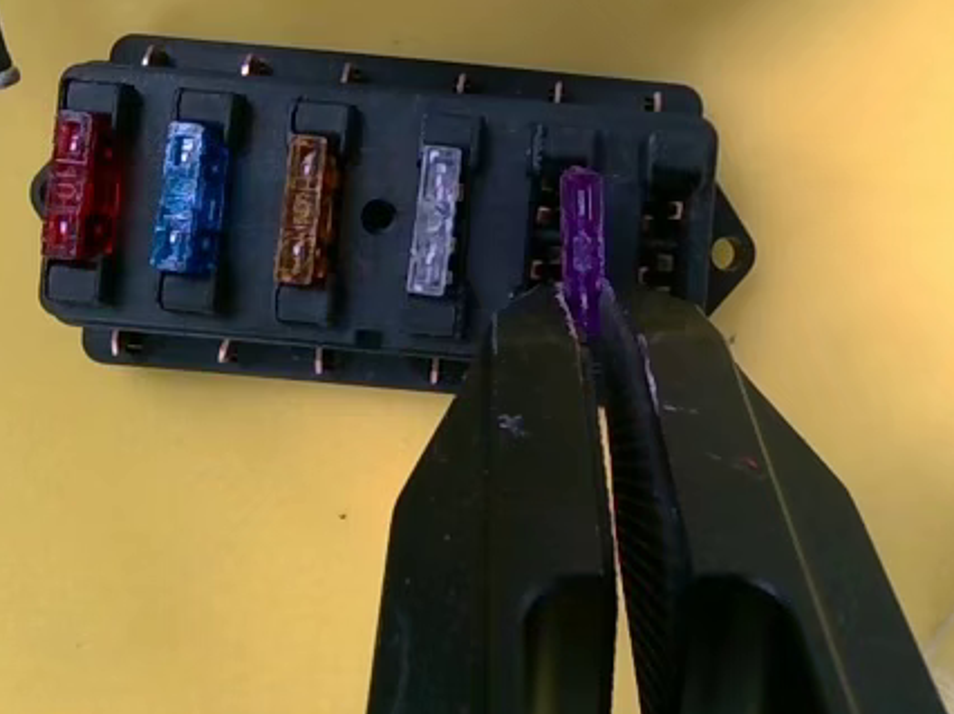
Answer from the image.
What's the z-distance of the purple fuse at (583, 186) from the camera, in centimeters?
Approximately 11.2 cm.
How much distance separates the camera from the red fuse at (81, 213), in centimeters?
Approximately 12.1 cm.
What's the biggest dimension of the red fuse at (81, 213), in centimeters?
Approximately 2.0 cm.
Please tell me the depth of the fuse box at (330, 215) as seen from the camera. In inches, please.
Approximately 4.9 in.
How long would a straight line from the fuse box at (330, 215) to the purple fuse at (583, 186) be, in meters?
Approximately 0.037 m.
